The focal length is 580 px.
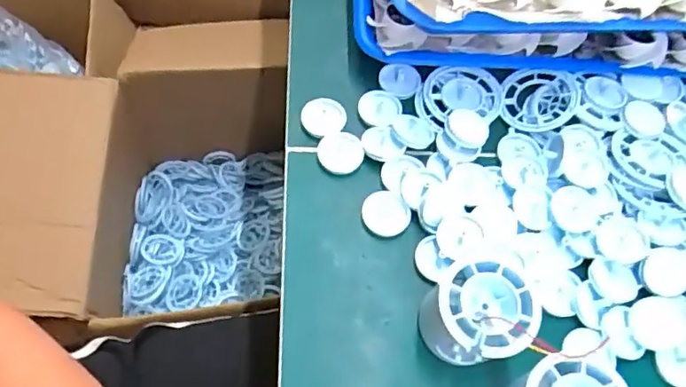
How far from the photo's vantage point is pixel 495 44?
0.428m

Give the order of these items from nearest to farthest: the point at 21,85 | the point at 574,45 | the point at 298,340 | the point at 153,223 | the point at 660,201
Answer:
the point at 298,340 < the point at 660,201 < the point at 574,45 < the point at 21,85 < the point at 153,223

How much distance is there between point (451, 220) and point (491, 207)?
0.032m

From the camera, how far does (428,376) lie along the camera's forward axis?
34.4 centimetres

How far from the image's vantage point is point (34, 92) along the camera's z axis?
79.9 cm

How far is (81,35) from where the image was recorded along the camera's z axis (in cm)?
94.6

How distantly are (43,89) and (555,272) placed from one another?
71.5 centimetres

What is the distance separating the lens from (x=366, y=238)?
380 mm

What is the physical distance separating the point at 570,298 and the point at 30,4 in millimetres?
916

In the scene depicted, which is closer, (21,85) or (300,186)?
(300,186)

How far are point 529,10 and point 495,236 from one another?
0.155m

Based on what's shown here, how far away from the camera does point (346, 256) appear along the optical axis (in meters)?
0.372

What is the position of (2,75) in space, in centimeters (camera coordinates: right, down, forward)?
(-45.4, -15.8, 77.8)

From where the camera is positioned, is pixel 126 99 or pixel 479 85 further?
pixel 126 99

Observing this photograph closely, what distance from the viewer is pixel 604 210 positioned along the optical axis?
1.267ft

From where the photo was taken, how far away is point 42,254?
2.204 feet

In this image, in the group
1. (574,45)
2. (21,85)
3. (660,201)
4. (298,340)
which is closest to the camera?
(298,340)

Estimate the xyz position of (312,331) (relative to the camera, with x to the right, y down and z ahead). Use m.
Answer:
(-0.018, 0.081, 0.344)

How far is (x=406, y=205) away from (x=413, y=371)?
106mm

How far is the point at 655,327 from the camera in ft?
1.163

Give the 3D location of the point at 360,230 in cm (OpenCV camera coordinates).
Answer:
(1.1, 2.4, 38.2)

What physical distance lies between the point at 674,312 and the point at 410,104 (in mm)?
221

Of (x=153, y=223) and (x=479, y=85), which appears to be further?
(x=153, y=223)
